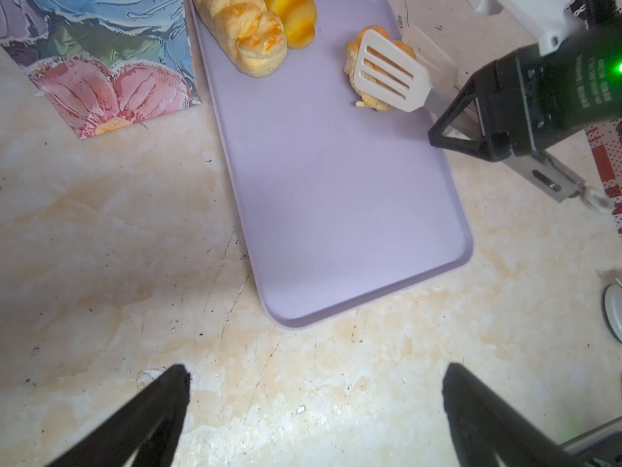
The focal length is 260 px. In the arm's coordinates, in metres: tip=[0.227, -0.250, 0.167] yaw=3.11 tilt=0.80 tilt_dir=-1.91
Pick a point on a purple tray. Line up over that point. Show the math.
Purple tray: at (340, 202)
Spot straight below the gripper: (261, 340)
Error right in the picture ≈ 0.079 m
Error up in the picture ≈ 0.132 m
Picture right, in the arm's axes = (cos(yaw), sin(yaw)) = (cos(3.11), sin(3.11)) = (-1.000, 0.032)
Picture up, in the arm's axes = (-sin(yaw), cos(yaw)) = (-0.032, -1.000)
Move = error right · picture right + error up · picture up = 0.079 · (-1.000, 0.032) + 0.132 · (-0.032, -1.000) = (-0.083, -0.129) m
Target = tip + move = (0.227, -0.250) + (-0.083, -0.129) = (0.144, -0.379) m
Distance to move = √((-0.083)² + (-0.129)²) = 0.153 m
Already lined up (within 0.02 m)? 0.153 ≥ 0.02, so no
